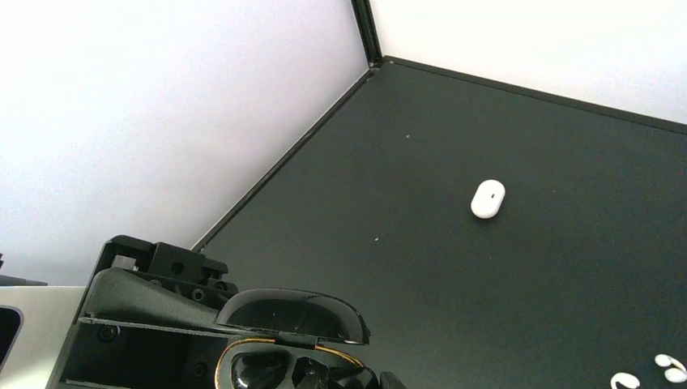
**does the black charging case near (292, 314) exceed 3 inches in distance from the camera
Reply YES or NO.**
YES

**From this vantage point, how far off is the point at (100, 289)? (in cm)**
14.9 centimetres from the camera.

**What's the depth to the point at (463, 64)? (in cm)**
Close to 74.0 centimetres.

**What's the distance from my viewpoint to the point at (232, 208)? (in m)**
About 0.728 metres.

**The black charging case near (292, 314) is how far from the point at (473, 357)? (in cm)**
~40.6 centimetres

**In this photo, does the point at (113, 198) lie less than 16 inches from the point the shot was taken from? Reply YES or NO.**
NO

